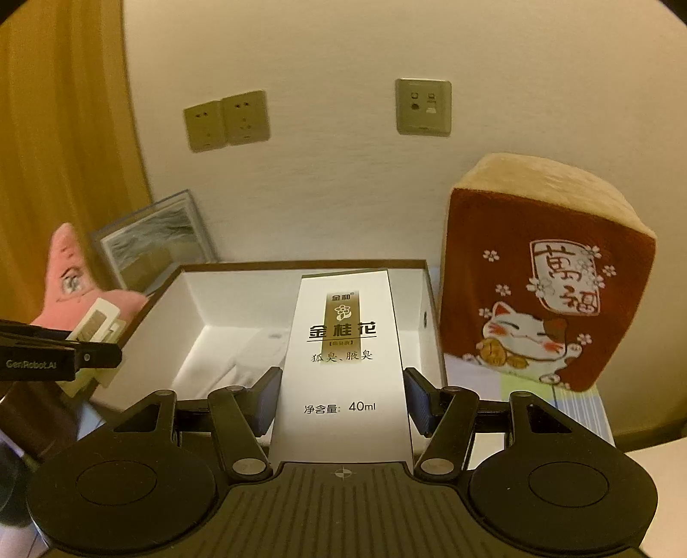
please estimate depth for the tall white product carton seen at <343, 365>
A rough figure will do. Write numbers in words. Five inches.
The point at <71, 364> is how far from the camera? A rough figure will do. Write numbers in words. Five inches.
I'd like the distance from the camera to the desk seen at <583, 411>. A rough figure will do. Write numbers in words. Twelve inches.
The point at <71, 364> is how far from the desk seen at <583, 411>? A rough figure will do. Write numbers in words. Nineteen inches.
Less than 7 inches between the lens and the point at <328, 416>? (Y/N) Y.
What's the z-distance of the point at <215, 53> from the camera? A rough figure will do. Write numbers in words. Sixteen inches.
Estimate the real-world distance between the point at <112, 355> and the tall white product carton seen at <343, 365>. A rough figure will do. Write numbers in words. Seven inches.
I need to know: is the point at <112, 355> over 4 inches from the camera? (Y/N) Y.
